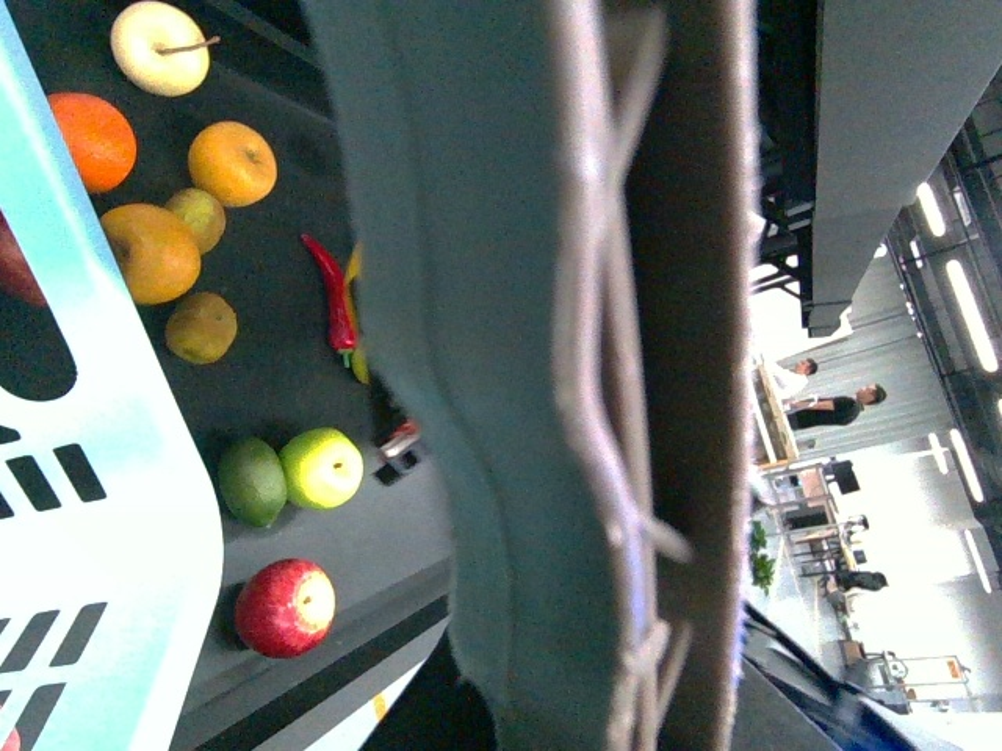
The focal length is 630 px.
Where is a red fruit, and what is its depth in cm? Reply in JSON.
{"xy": [287, 601], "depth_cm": 50.0}
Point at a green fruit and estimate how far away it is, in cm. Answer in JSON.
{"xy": [252, 477], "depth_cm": 52.5}
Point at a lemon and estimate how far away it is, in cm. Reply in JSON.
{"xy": [204, 319], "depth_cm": 52.7}
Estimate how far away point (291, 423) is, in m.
0.63
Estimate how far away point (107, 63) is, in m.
0.55
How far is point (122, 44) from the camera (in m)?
0.54
